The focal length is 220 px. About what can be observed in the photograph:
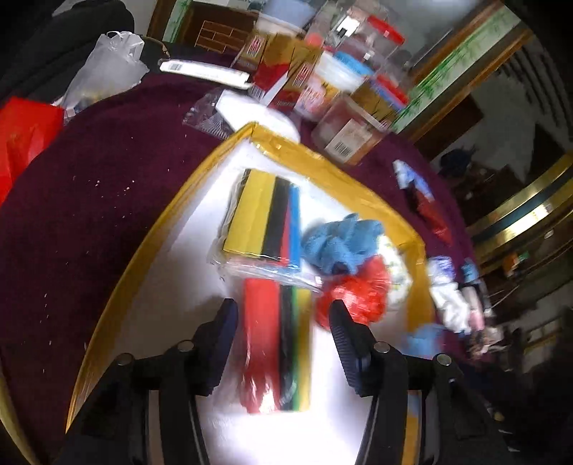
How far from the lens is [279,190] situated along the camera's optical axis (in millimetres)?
169

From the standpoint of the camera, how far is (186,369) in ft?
0.209

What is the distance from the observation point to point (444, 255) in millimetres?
359

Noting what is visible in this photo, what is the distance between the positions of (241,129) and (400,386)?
0.180m

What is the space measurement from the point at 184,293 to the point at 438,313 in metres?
0.334

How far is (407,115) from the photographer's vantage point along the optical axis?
101.5 cm

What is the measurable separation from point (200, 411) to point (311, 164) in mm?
205

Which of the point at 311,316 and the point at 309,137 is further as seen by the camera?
the point at 309,137

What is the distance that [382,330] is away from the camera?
17.9 cm

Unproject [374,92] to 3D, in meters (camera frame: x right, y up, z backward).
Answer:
(0.107, 0.181, -0.193)

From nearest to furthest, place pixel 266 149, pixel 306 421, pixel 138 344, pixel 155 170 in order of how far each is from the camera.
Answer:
pixel 138 344 → pixel 306 421 → pixel 155 170 → pixel 266 149

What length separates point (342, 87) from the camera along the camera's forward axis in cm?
24.7

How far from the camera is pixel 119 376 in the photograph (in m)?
0.051

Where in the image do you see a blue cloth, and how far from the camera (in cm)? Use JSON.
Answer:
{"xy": [340, 240], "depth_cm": 14.8}

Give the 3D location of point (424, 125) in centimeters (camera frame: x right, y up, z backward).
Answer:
(82.4, 71.0, -93.8)

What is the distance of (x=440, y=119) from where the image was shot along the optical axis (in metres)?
0.853

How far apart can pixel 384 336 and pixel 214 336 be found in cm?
16.2

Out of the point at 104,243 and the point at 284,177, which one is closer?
the point at 104,243

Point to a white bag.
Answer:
(107, 68)

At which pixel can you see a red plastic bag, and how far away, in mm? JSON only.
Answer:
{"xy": [362, 290], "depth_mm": 141}
